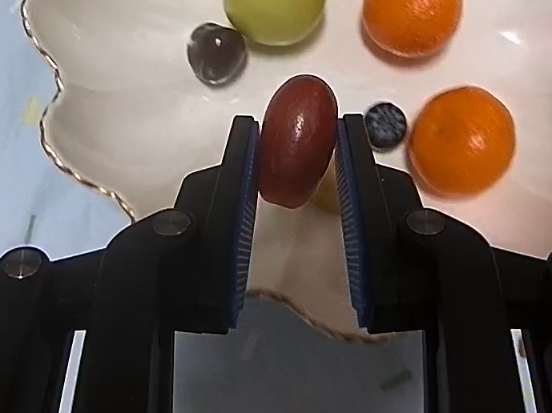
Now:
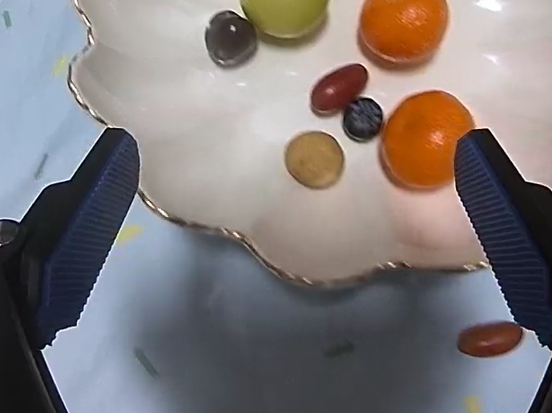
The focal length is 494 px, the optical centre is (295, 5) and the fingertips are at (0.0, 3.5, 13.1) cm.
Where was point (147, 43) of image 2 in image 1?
[123, 71]
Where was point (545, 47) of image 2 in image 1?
out of view
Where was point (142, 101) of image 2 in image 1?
[126, 145]
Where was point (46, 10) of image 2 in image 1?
[4, 47]
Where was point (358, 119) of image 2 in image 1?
[380, 128]
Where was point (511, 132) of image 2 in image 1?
[546, 116]
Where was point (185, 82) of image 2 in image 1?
[173, 111]
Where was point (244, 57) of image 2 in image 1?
[236, 72]
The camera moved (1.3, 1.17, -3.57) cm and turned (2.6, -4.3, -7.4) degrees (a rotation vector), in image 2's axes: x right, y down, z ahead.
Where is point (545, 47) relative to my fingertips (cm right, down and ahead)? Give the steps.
In image 1: out of view, so can't triangulate
Estimated depth ~ 25.3 cm
Right of the camera ~ 14.2 cm
Down from the camera ~ 2.4 cm
From the fingertips = (right, down, depth) - fingertips = (14.2, 2.4, 25.3) - (0.0, 3.5, 13.1) = (14.2, -1.1, 12.2) cm
Between the fingers? no
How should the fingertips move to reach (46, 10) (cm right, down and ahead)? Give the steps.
In image 1: (4, 47)
Lens distortion: large, but it has little effect on this depth
Corrected for the turn = (4, 47) rotated by (-2.6, 4.3, 7.4) degrees = (47, 33)
Parallax in y = 33 - 10 = 23 px
Pixels from centre = 33 - 5 = 28 px
Depth = (focal length * move down - pixels from centre * move ahead) / parallax = (494 * 1.17 - 28 * (-3.57)) / 23 = (577.98 - (-99.96)) / 23 = 677.94 / 23 = 29.5 cm
Right of the camera ~ -16.4 cm
Down from the camera ~ 0.3 cm
From the fingertips = (right, down, depth) - fingertips = (-16.4, 0.3, 29.5) - (0.0, 3.5, 13.1) = (-16.4, -3.2, 16.4) cm
Between the fingers? no
